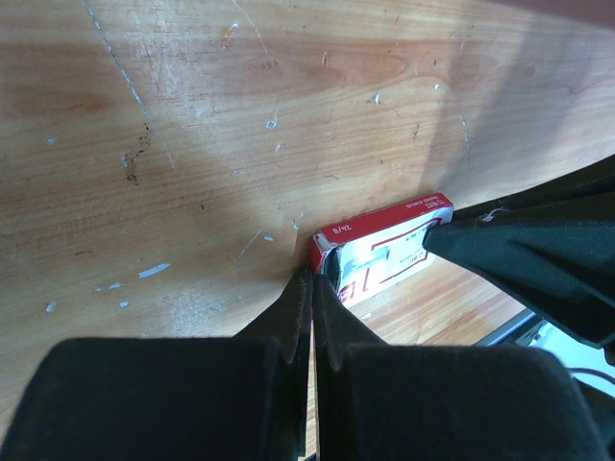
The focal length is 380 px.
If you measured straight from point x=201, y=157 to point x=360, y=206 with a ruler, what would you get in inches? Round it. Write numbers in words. three inches
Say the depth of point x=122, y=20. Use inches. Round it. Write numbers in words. three inches
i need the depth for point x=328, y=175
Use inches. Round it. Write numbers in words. five inches
